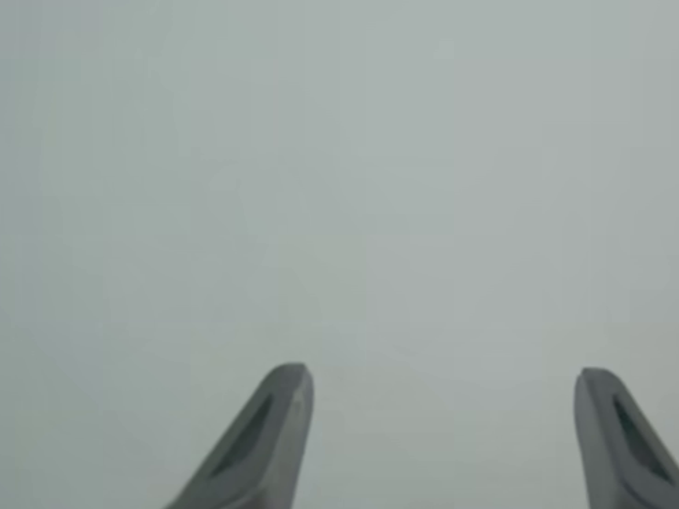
Input: Tell me if the spot at <15, 120> is beyond 100 cm from the camera. Answer in JSON.
Output: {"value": false}
Input: What distance separates the spot at <661, 152> from the spot at <447, 56>, in centimeters? Answer in JSON.
Output: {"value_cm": 20.4}
Input: Say whether the spot at <447, 56> is located less than 40 cm from the camera that shot this. Answer in JSON.
Output: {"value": false}
Input: Guess how far the spot at <465, 141> is from the lens. Use centimeters. Answer in JSON.
Output: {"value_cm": 59.4}
Input: the depth at the spot at <575, 30>, in centimeters? Answer in JSON.
Output: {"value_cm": 56.7}
